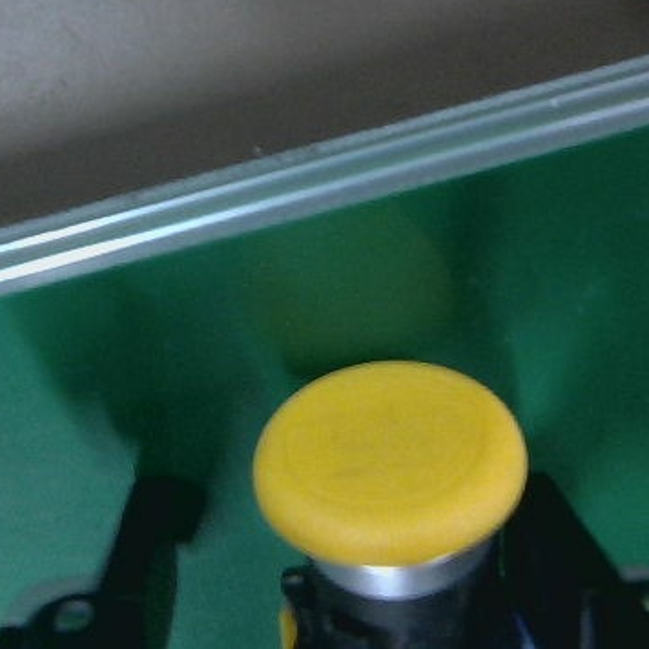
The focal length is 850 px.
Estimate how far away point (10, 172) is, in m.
0.20
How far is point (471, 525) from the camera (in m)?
0.12
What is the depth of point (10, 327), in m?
0.13
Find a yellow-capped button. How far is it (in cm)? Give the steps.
Position in the image: (391, 463)
Opposite edges: (254, 463), (525, 463)
Size in the image = 525 - 254 = 271 px
Real size ≈ 4.0 cm
Distance = focal length × real size / size in the image = 850 × 4.0 / 271 = 12.5 cm
